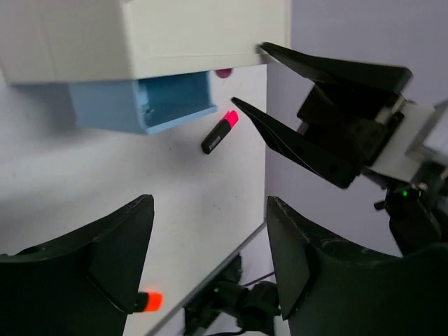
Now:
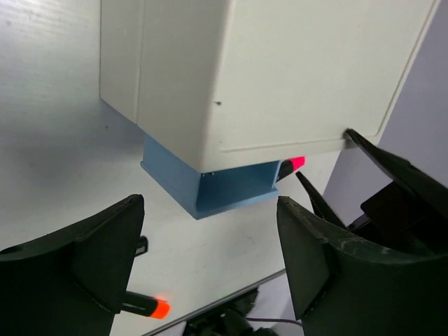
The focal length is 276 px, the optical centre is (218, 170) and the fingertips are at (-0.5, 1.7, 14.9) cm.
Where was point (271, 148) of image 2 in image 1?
[195, 57]
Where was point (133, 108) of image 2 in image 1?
[47, 63]
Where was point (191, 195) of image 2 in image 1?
[134, 112]
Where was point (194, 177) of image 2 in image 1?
[130, 90]
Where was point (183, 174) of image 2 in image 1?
[120, 96]
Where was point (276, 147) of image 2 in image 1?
[200, 57]
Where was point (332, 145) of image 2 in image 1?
[250, 60]
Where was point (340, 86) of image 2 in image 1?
out of view
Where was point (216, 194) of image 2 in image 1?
[160, 113]
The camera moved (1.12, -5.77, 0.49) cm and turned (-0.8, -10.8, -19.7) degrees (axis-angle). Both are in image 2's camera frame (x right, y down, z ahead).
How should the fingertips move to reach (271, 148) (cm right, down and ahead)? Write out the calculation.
Match in image 1: (195, 57)
Lens distortion: small
Corrected for the turn = (195, 57) rotated by (0.8, 10.8, 19.7) degrees = (287, 59)
Parallax in y = 59 - 148 = -89 px
Pixels from centre = 59 - 170 = -111 px
Depth = (focal length * move down - pixels from centre * move ahead) / parallax = (276 * (-5.77) - (-111) * 0.49) / (-89) = (-1592.52 - (-54.39)) / (-89) = -1538.13 / (-89) = 17.3 cm
Right of the camera = (x - centre x) * depth / focal length = (271 - 218) * 17.3 / 276 = 3.3 cm
Down from the camera = (y - centre y) * depth / focal length = (148 - 170) * 17.3 / 276 = -1.4 cm
From the fingertips = (right, down, depth) - fingertips = (3.3, -1.4, 17.3) - (-0.5, 1.7, 14.9) = (3.8, -3.1, 2.4) cm
Would the fingertips close on that exact spot? no
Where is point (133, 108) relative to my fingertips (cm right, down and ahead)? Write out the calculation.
Match in image 1: (47, 63)
Lens distortion: small
Corrected for the turn = (47, 63) rotated by (0.8, 10.8, 19.7) degrees = (152, 28)
Parallax in y = 28 - 108 = -80 px
Pixels from centre = 28 - 170 = -142 px
Depth = (focal length * move down - pixels from centre * move ahead) / parallax = (276 * (-5.77) - (-142) * 0.49) / (-80) = (-1592.52 - (-69.58)) / (-80) = -1522.94 / (-80) = 19.0 cm
Right of the camera = (x - centre x) * depth / focal length = (133 - 218) * 19.0 / 276 = -5.9 cm
Down from the camera = (y - centre y) * depth / focal length = (108 - 170) * 19.0 / 276 = -4.3 cm
From the fingertips = (right, down, depth) - fingertips = (-5.9, -4.3, 19.0) - (-0.5, 1.7, 14.9) = (-5.4, -6.0, 4.1) cm
Would the fingertips close on that exact spot? no
